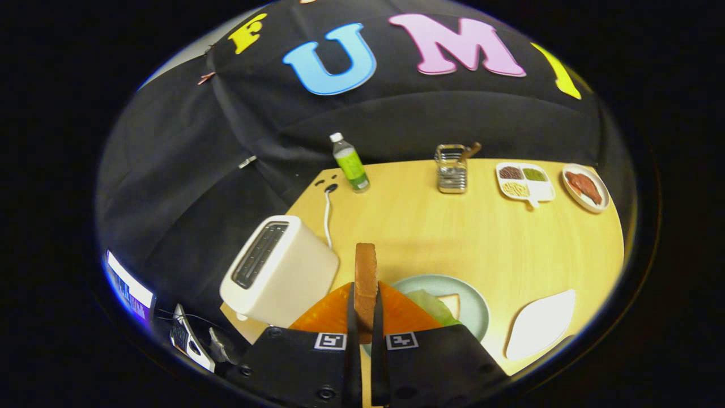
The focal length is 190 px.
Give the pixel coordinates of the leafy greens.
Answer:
(427, 303)

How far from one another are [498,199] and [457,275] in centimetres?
24.1

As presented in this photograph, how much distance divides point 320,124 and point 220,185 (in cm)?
56.1

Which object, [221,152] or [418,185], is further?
[221,152]

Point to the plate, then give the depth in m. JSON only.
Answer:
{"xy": [473, 300], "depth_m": 0.220}

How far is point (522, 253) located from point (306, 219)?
58.3 centimetres

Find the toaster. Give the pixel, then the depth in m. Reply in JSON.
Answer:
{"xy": [280, 272], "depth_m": 0.221}

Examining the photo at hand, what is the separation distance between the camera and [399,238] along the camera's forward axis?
0.39m

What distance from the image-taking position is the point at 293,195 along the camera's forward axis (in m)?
0.96

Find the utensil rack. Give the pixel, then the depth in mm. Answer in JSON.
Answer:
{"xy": [451, 170], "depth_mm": 416}

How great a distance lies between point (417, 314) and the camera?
90 mm

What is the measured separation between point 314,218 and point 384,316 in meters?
0.50

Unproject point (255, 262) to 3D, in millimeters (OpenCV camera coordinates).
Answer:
(-168, 87, 233)

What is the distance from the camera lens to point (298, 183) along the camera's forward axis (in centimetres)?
94.3

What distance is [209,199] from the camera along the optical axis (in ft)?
2.00

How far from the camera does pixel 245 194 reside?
77.8cm

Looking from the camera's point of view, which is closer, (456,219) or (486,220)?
(486,220)

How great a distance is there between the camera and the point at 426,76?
0.39 metres

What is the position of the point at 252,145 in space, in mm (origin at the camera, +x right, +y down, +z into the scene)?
(-589, -388, 768)

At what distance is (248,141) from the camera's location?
749mm

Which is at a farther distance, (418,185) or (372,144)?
(372,144)

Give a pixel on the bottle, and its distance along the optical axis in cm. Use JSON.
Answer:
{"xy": [351, 163], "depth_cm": 50.4}

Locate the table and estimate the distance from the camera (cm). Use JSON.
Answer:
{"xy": [453, 232], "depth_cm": 35.1}
